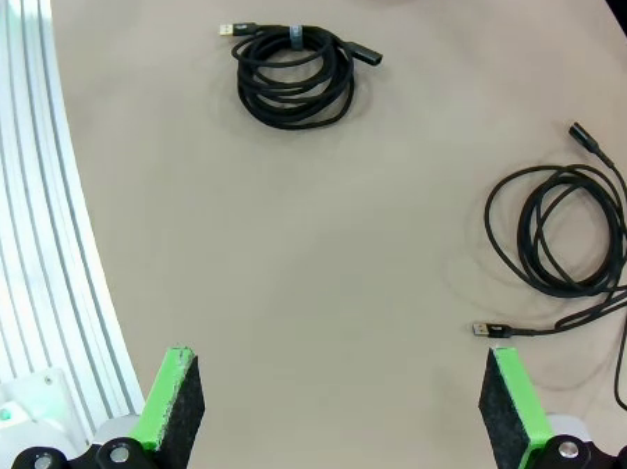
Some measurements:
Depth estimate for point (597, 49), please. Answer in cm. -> approx. 46.4 centimetres
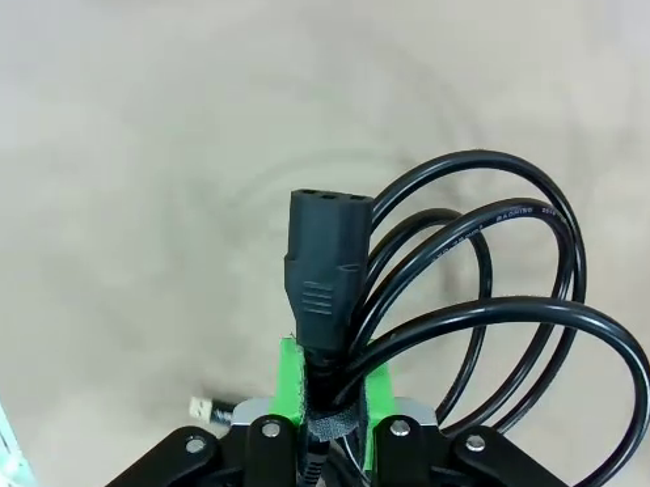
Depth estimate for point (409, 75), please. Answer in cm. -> approx. 21.1 centimetres
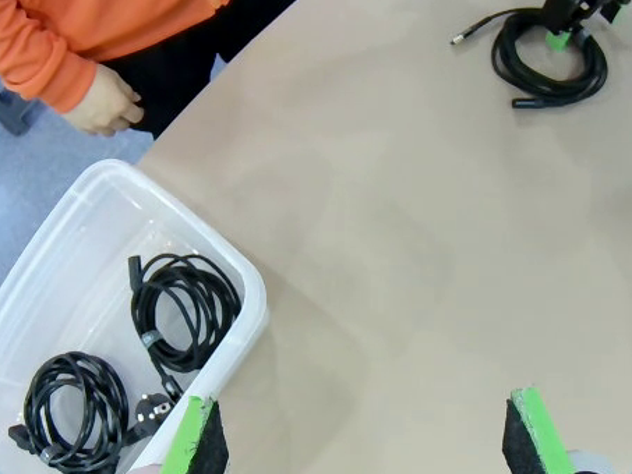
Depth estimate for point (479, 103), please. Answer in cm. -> approx. 49.4 centimetres
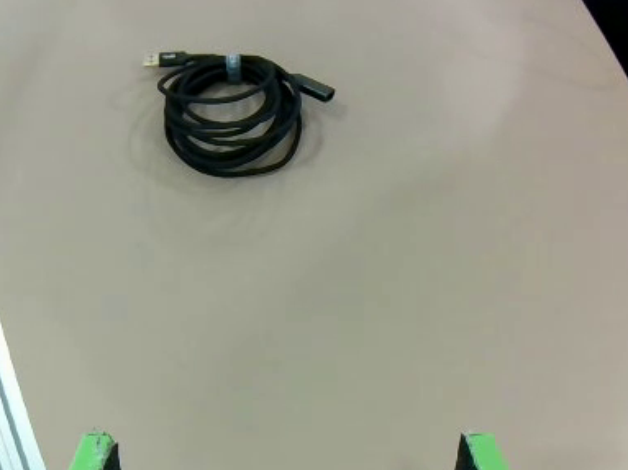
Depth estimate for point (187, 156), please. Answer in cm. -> approx. 44.6 centimetres
